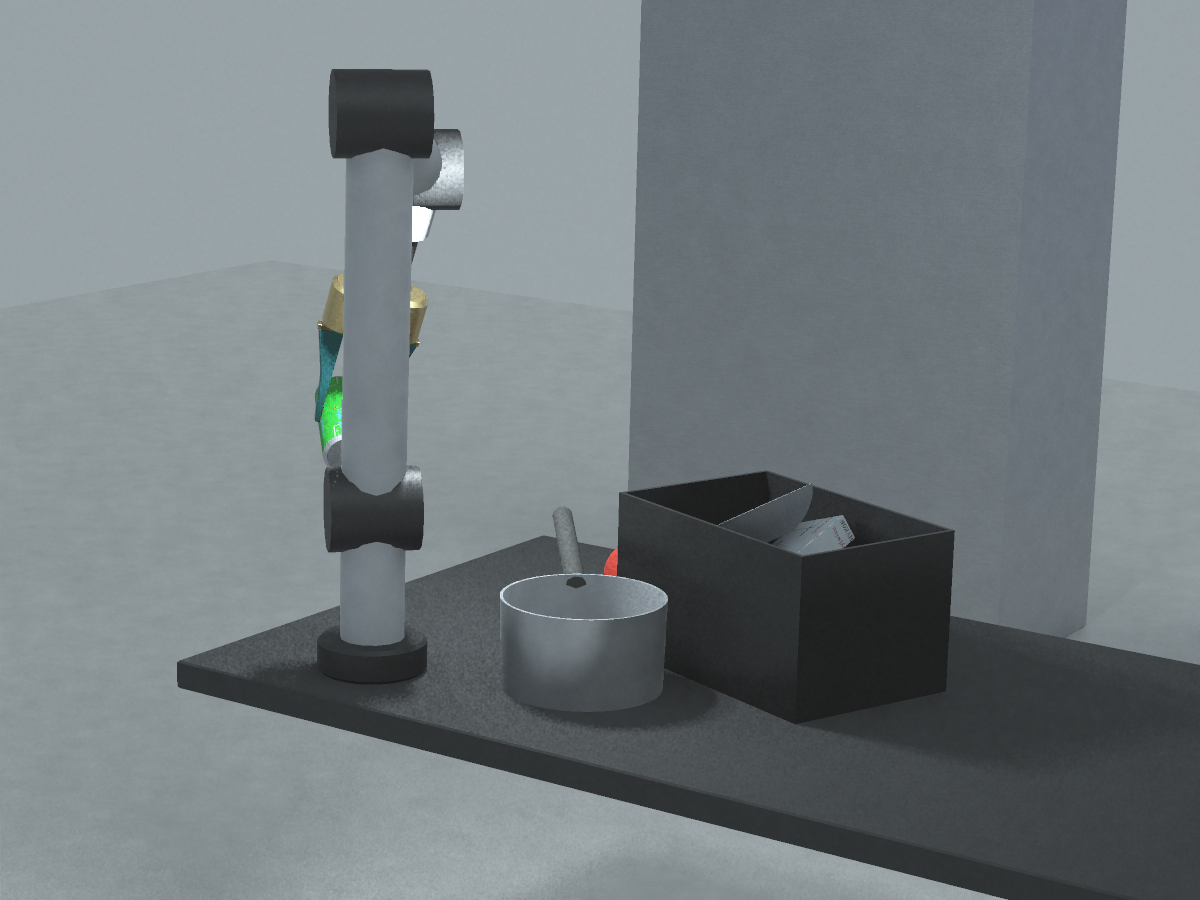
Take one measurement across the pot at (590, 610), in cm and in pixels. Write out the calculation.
Real span ≈ 16.5 cm
Edges: (500, 605), (666, 615)
Span in pixels = √((666 - 500)² + (615 - 605)²) = 166 px
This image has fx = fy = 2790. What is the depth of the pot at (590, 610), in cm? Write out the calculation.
Depth = focal length · real span / span in pixels = 2790 · 16.5 / 166 = 277.3 cm
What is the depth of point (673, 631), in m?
2.879
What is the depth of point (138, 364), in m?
7.463
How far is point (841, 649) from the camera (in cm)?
274.9
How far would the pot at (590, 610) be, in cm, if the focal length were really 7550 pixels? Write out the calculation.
Depth = focal length · real span / span in pixels = 7550 · 16.5 / 166 = 750.5 cm
